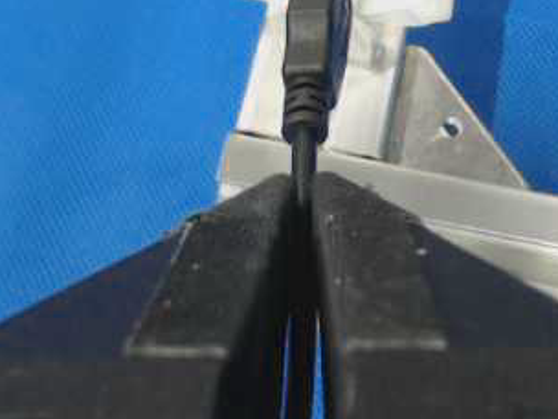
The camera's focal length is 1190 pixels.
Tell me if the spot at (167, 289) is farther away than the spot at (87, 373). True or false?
true

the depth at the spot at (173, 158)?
approx. 0.262 meters

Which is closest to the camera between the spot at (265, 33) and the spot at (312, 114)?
the spot at (312, 114)

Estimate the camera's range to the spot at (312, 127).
approx. 0.162 meters

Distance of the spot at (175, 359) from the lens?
approx. 0.082 meters

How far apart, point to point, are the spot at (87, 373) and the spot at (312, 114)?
approx. 0.087 meters

